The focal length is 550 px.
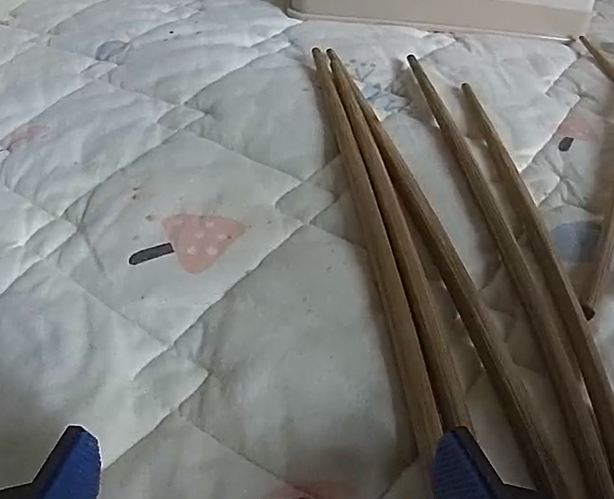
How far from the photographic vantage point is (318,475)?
0.427ft

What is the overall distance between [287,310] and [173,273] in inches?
1.53

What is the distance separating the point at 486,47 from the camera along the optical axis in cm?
28.7

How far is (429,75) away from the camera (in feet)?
0.85

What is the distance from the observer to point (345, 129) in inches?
8.65

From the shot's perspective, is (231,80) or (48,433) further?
(231,80)

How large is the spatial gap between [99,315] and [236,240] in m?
0.05

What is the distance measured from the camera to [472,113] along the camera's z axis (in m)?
0.24

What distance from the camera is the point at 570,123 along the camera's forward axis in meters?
0.24

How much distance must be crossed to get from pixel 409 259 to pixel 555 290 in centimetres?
5.0

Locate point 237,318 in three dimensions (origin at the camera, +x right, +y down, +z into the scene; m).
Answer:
(-0.020, 0.020, 0.162)

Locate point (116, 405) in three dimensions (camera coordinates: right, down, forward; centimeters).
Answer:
(-5.2, 4.2, 14.1)

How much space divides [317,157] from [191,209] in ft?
0.18

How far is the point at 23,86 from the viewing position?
0.865 feet

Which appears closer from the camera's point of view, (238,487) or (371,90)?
(238,487)

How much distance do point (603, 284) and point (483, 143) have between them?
0.08 m

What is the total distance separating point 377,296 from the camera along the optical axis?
168mm

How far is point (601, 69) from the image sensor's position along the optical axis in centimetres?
28.1

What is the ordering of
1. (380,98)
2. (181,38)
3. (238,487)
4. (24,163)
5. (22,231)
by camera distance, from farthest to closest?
(181,38) → (380,98) → (24,163) → (22,231) → (238,487)

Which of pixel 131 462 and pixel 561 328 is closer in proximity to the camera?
pixel 131 462

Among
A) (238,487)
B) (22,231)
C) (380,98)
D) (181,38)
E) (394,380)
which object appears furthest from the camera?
(181,38)

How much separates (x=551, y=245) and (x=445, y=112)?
0.265ft

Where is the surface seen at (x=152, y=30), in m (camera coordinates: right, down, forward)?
(-0.089, -0.131, 0.300)
